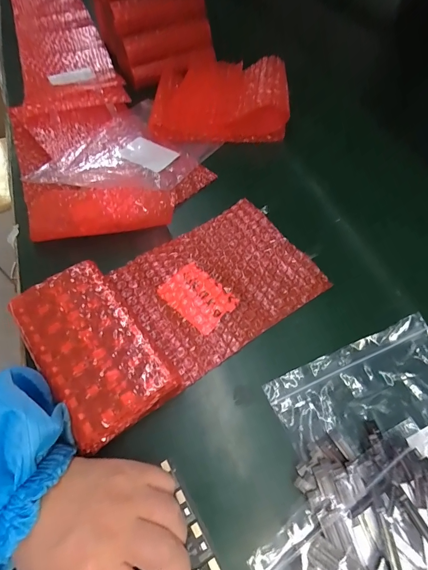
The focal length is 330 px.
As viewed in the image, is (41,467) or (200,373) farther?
(200,373)

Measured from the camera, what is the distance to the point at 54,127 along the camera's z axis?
17.26 inches

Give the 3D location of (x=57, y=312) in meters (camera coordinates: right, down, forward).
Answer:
(-0.135, 0.024, 0.282)

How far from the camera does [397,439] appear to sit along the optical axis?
0.24 m

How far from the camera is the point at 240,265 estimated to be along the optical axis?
1.122 ft

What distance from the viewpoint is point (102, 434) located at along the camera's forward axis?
0.23 m

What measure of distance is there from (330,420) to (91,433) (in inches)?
7.12

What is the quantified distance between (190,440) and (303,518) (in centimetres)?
9.2

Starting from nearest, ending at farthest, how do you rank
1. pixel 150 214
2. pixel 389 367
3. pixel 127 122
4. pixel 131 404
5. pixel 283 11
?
pixel 131 404 < pixel 389 367 < pixel 150 214 < pixel 127 122 < pixel 283 11

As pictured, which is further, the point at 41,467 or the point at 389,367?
the point at 389,367

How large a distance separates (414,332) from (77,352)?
0.29 meters

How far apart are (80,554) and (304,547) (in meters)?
0.13

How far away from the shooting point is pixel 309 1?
68.8 cm

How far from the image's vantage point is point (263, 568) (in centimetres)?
20.0

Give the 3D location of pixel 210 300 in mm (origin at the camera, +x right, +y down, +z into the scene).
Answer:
(-4, 16, 316)

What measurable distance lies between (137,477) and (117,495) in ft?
0.05

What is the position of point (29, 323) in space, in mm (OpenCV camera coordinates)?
(-157, 33, 278)

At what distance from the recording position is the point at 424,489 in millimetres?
228

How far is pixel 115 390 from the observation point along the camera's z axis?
0.25 metres

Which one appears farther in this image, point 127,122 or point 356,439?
point 127,122

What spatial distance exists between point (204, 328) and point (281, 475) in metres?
0.13

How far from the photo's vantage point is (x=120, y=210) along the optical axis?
33.4cm

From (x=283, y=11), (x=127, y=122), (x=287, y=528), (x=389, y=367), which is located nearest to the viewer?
(x=287, y=528)
